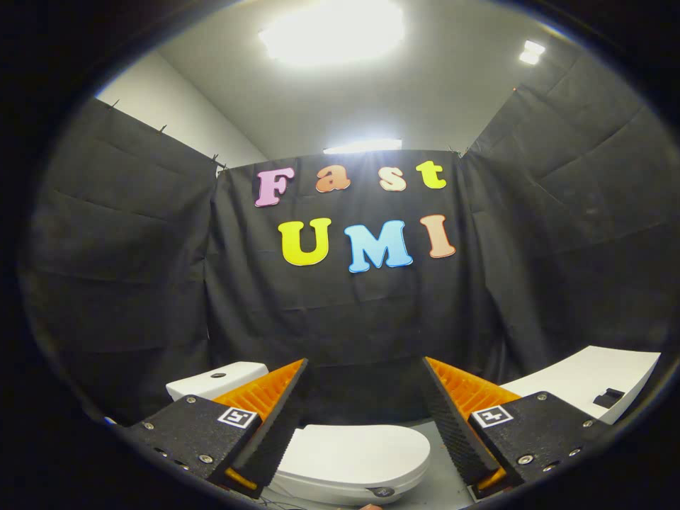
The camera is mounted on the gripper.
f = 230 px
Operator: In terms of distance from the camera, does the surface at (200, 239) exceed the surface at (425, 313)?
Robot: Yes
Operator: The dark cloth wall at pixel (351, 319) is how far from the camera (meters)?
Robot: 1.14 metres
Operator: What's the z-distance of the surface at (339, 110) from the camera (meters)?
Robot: 2.44 metres
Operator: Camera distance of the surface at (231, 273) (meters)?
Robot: 1.28 metres
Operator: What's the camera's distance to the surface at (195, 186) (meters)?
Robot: 1.35 metres
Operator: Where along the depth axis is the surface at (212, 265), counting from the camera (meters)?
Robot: 1.29 metres
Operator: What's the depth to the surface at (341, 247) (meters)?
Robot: 1.31 metres
